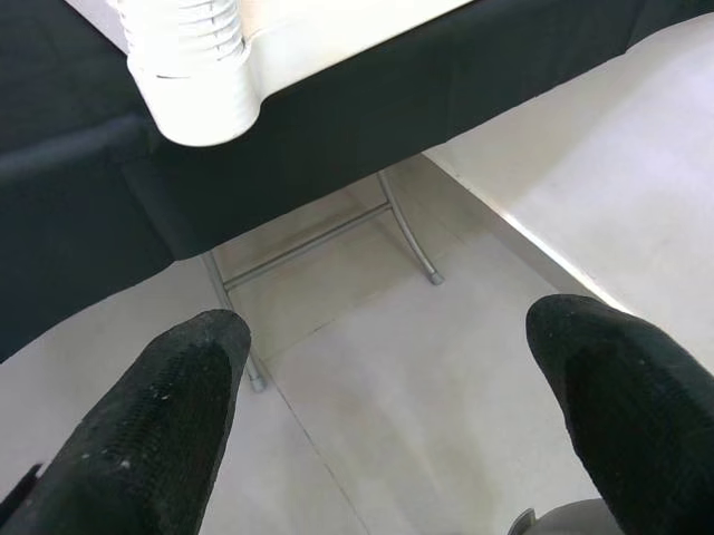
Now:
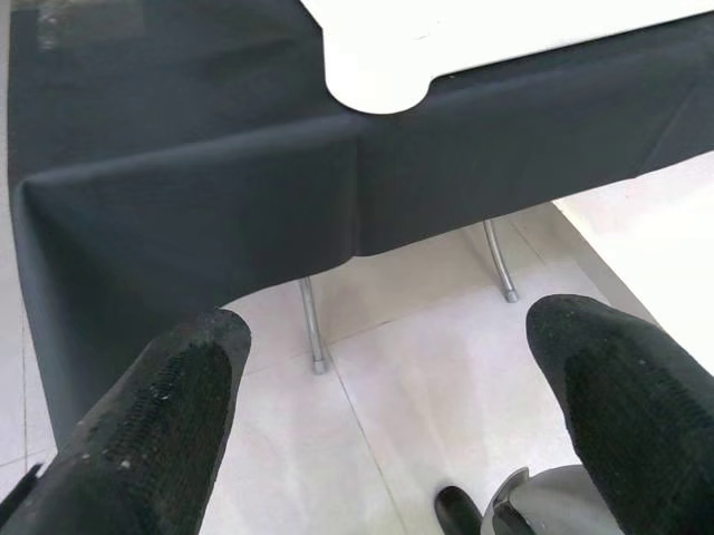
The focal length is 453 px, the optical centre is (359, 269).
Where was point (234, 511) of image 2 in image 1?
out of view
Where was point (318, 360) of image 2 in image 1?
[255, 378]
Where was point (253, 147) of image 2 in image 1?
[13, 179]
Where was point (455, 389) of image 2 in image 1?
[394, 378]
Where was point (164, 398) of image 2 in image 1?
on the gripper
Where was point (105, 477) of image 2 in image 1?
on the gripper
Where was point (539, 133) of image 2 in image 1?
[317, 117]
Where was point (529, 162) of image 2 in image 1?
[322, 145]
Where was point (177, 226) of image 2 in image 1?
out of view
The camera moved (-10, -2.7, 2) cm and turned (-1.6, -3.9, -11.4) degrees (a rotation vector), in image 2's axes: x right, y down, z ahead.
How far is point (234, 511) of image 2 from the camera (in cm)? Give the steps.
Same point in image 1: out of view, so can't triangulate
Depth by eye ≈ 76.5 cm
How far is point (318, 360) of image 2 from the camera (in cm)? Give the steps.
Same point in image 1: (255, 378)
Lens distortion: small
With the camera's turn undone = (255, 378) rotated by (1.6, 3.9, 11.4) degrees = (270, 344)
Shift in x = 270 − 318 = -48 px
Pixels from centre = 270 − 359 = -89 px
Depth = (focal length × move right − pixels from centre × move ahead) / shift = (453 × (-10) − (-89) × 2) / (-48) = (-4530 − (-178)) / (-48) = -4352 / (-48) = 90.7 cm
